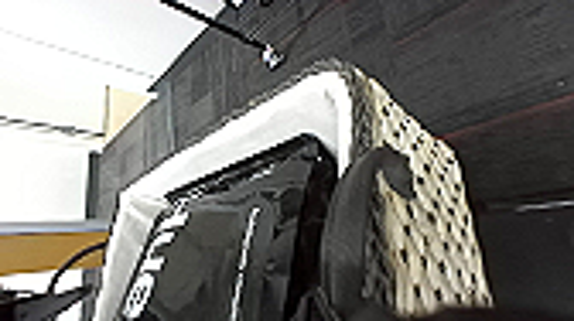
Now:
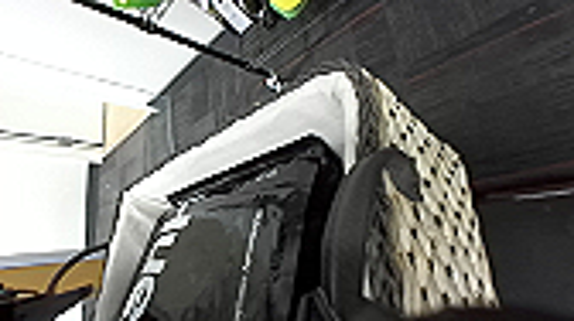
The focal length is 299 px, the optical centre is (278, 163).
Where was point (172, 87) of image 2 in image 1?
[172, 70]
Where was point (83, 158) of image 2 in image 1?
[84, 147]
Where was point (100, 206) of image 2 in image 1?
[100, 196]
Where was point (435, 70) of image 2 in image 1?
[421, 32]
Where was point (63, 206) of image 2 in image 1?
[63, 194]
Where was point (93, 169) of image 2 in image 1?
[94, 158]
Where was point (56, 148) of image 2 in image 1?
[57, 137]
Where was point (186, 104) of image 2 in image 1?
[186, 87]
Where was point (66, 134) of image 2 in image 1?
[69, 124]
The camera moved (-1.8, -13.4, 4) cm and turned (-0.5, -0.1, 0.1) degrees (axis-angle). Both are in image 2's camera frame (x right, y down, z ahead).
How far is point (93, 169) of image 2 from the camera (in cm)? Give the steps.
Match in image 1: (94, 158)
Lens distortion: small
Without the rotation = (94, 158) rotated by (0.5, 0.1, -0.1) degrees = (95, 156)
Shift in y = 156 - 169 = -13 px
Pixels from centre = 156 - 163 = -7 px
Depth = (focal length * move down - pixels from centre * move ahead) / shift = (299 * (-13.4) - (-7) * 4) / (-13) = (-4006.6 - (-28)) / (-13) = -3978.6 / (-13) = 306.0 cm
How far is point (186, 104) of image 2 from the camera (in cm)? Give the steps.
Match in image 1: (186, 87)
Lens distortion: small
Without the rotation = (186, 87) rotated by (0.5, 0.1, -0.1) degrees = (186, 84)
Shift in y = 84 - 104 = -20 px
Pixels from centre = 84 - 163 = -79 px
Depth = (focal length * move down - pixels from centre * move ahead) / shift = (299 * (-13.4) - (-79) * 4) / (-20) = (-4006.6 - (-316)) / (-20) = -3690.6 / (-20) = 184.5 cm
